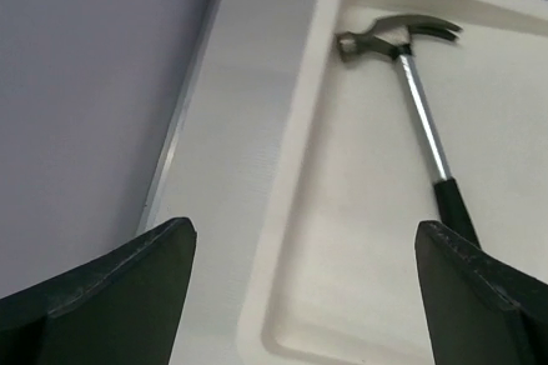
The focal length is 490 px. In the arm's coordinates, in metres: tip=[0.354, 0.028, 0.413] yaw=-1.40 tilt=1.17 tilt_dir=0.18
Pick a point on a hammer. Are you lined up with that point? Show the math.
Hammer: pixel (390, 36)
Going straight down, the gripper lands at: (314, 273)
Gap right in the picture ≈ 0.047 m
Gap up in the picture ≈ 0.151 m
Picture right, in the arm's axes = (cos(yaw), sin(yaw)) = (cos(-1.40), sin(-1.40)) = (0.170, -0.985)
Picture up, in the arm's axes = (-sin(yaw), cos(yaw)) = (0.985, 0.170)
Move = gap right · picture right + gap up · picture up = 0.047 · (0.170, -0.985) + 0.151 · (0.985, 0.170) = (0.157, -0.021) m
New position = tip + move = (0.354, 0.028) + (0.157, -0.021) = (0.511, 0.007) m
Length of the move = √(0.157² + (-0.021)²) = 0.158 m
Lined up (within 0.02 m)? 0.158 ≥ 0.02, so no
